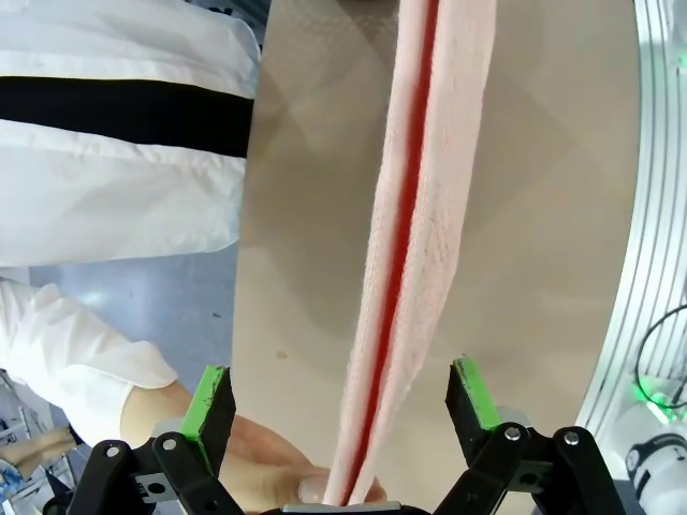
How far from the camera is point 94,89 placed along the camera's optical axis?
0.344 meters

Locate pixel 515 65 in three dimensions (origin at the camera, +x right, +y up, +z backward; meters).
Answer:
(0.243, 0.277, -0.459)

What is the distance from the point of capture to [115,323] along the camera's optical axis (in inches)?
80.80

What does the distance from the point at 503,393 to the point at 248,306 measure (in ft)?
1.439

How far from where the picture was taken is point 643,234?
54.1cm

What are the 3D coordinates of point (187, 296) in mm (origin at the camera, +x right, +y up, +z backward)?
(-765, -162, -1819)

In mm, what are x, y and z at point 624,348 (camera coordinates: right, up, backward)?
(520, -156, -575)

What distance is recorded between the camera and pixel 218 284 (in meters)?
1.746

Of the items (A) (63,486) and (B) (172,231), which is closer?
(B) (172,231)

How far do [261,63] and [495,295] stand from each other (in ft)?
1.711

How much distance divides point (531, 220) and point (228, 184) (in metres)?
0.454

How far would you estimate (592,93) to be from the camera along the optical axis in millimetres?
427

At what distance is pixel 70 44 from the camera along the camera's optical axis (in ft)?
0.970

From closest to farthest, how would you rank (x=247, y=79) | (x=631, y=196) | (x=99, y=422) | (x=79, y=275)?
1. (x=99, y=422)
2. (x=631, y=196)
3. (x=247, y=79)
4. (x=79, y=275)

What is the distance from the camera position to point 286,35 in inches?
22.22

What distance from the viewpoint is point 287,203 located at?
23.69 inches

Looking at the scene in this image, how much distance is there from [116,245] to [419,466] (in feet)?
1.917

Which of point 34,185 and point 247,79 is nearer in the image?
point 34,185

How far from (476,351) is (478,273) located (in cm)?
11.6

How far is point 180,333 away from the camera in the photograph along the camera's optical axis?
1.871 metres

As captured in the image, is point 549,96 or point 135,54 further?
point 549,96

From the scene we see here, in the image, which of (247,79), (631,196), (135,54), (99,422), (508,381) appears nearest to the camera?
(99,422)

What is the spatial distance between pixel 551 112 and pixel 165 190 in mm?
537
